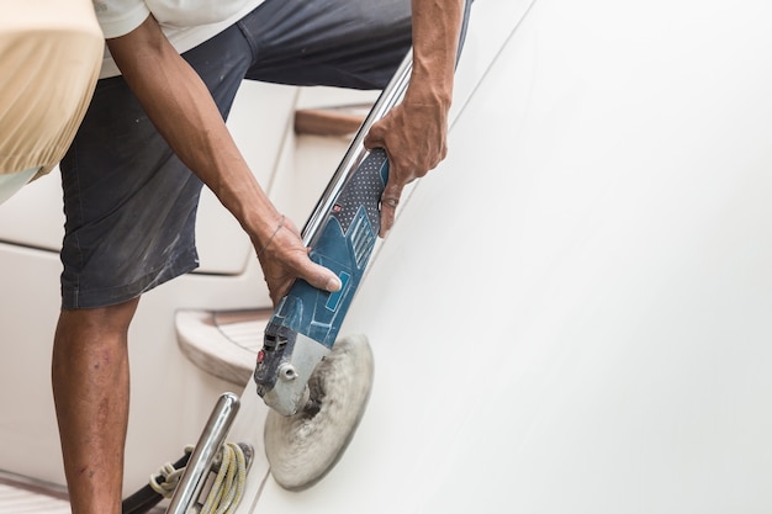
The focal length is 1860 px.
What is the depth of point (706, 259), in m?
2.031
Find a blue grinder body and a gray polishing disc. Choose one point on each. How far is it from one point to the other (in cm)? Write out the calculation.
Blue grinder body: at (313, 305), depth ≈ 211.0 cm
Gray polishing disc: at (321, 417), depth ≈ 210.9 cm
Offset across the image ≈ 12.8 cm
Depth offset = 211.0 - 210.9 = 0.1 cm
Distance = √(offset across the image² + depth offset²) = √(12.8² + 0.1²) = 12.8 cm
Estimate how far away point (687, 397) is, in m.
1.989
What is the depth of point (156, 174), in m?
2.457
